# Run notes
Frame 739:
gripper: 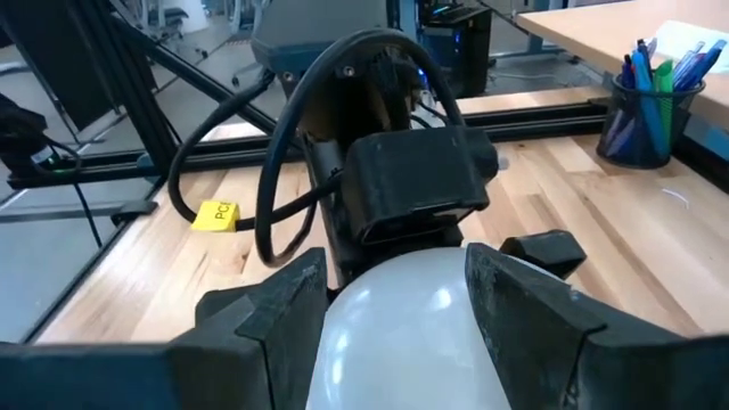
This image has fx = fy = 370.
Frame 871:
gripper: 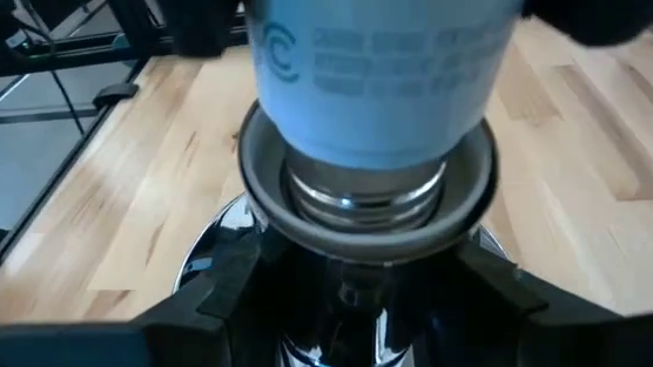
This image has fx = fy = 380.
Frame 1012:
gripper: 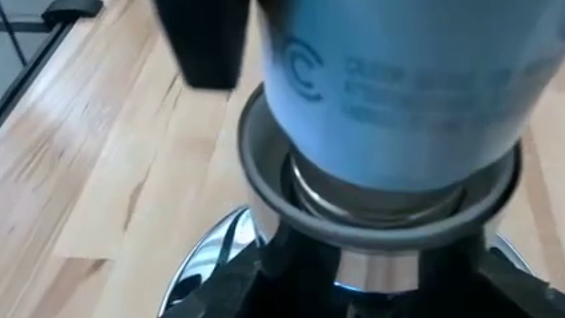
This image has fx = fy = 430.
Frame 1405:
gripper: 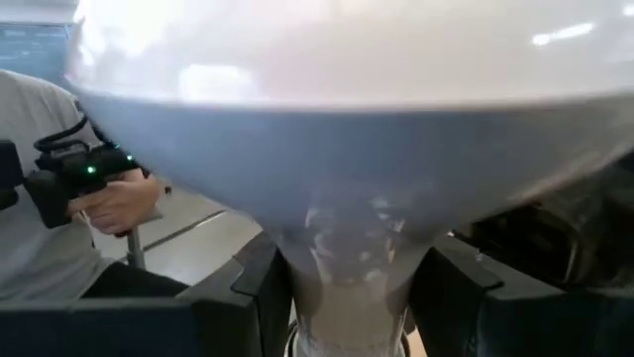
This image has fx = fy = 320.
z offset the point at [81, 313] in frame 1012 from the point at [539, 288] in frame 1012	196 millimeters
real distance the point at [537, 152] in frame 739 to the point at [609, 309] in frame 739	373 millimeters
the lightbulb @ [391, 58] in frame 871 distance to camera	46 millimeters
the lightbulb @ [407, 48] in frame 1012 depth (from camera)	46 millimeters
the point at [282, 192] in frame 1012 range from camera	72 millimeters
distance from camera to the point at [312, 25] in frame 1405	41 millimeters
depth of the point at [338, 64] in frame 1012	51 millimeters
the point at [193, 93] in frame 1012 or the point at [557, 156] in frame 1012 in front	the point at [557, 156] in frame 1012
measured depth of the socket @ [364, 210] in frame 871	65 millimeters
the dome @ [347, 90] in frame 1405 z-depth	40 millimeters
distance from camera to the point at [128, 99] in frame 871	481 millimeters
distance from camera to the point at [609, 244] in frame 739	285 millimeters
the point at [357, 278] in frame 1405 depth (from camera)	68 millimeters
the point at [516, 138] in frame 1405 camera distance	41 millimeters
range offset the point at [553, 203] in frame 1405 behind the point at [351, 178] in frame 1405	95 millimeters
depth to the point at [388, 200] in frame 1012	62 millimeters
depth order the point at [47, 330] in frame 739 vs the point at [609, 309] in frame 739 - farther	the point at [47, 330] in frame 739
